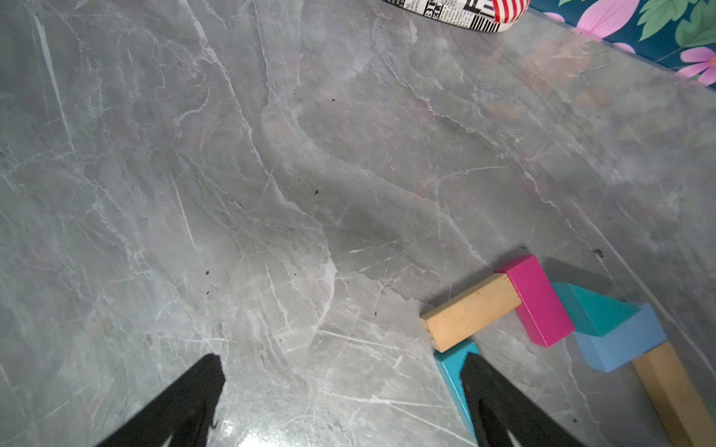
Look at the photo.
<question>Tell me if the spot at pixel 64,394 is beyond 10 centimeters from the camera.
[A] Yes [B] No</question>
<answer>[A]</answer>
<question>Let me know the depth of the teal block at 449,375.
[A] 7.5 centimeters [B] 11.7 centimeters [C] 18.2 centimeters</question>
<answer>[C]</answer>
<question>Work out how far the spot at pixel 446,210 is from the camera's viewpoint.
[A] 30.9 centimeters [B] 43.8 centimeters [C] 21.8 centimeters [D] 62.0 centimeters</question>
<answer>[C]</answer>
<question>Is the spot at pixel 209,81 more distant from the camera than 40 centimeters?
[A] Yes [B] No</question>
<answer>[B]</answer>
